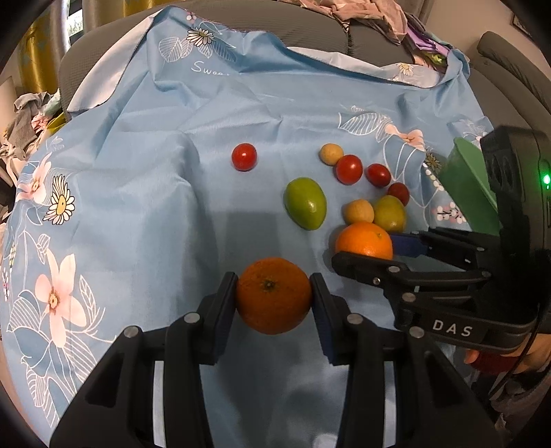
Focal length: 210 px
depth to the light blue flowered cloth near (137, 172) - 156 millimeters
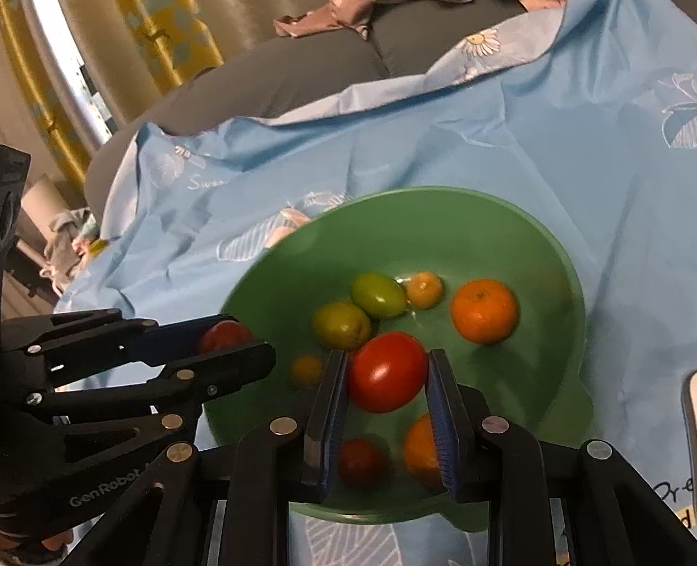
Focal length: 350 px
depth to the brighter red tomato near (387, 371) - 107 millimeters
